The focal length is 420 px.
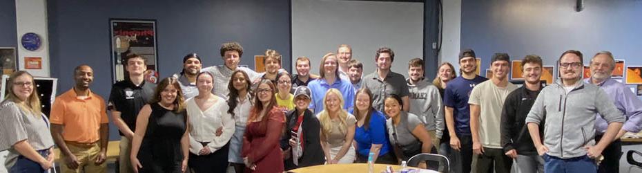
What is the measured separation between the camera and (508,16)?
6.50 meters

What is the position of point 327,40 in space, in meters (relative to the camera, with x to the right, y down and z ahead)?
(0.09, -0.65, 5.95)

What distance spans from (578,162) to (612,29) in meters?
5.16

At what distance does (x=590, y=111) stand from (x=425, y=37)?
3607mm

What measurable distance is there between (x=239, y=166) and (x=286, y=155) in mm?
427

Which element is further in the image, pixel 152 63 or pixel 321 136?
pixel 152 63

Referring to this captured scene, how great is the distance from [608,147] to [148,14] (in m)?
5.12

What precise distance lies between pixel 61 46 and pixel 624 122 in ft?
19.1

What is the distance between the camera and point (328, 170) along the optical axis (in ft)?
9.55

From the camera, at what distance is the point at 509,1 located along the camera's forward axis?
6.47m

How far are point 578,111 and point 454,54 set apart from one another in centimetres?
355

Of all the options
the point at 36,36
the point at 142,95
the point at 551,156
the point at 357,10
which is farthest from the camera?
the point at 357,10

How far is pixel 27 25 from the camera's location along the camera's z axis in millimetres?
4934

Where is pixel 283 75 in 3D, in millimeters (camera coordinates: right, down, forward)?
(-324, -92, 3627)

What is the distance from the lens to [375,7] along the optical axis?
6.09 metres

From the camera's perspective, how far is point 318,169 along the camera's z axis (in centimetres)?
294

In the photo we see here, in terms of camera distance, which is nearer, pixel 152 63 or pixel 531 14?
pixel 152 63

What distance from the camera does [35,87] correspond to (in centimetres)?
316

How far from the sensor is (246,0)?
18.7 ft

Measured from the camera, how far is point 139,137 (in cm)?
320

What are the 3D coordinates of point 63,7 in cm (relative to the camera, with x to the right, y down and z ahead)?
(-312, -96, 510)

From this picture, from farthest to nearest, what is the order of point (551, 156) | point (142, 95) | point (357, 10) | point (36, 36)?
point (357, 10) → point (36, 36) → point (142, 95) → point (551, 156)

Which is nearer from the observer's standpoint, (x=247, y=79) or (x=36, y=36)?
(x=247, y=79)
